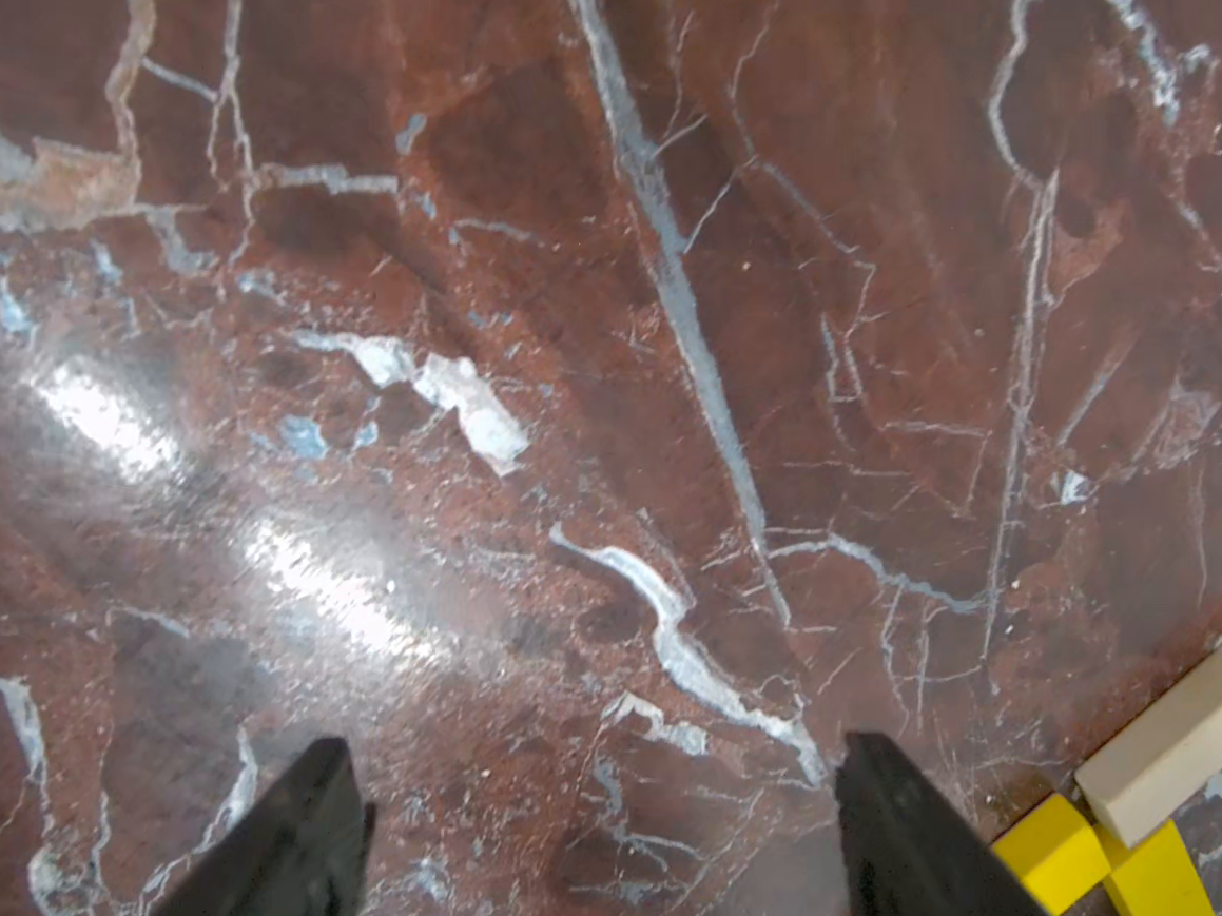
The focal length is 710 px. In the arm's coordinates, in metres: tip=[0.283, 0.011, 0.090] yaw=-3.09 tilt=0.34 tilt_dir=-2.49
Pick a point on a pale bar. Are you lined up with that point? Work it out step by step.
Pale bar: at (1193, 745)
Going straight down, the gripper lands at: (506, 501)
Offset right in the image ≈ 0.233 m
Offset up in the image ≈ -0.110 m
Image right, in the arm's axes = (cos(yaw), sin(yaw)) = (cos(-3.09), sin(-3.09)) = (-0.999, -0.052)
Image up, in the arm's axes = (-sin(yaw), cos(yaw)) = (0.052, -0.999)
Move = offset right × image right + offset up × image up = 0.233 × (-0.999, -0.052) + (-0.110) × (0.052, -0.999) = (-0.238, 0.098) m
Target = tip + move = (0.283, 0.011) + (-0.238, 0.098) = (0.045, 0.109) m
Length of the move = √((-0.238)² + 0.098²) = 0.257 m
Lined up (within 0.02 m)? 0.257 ≥ 0.02, so no
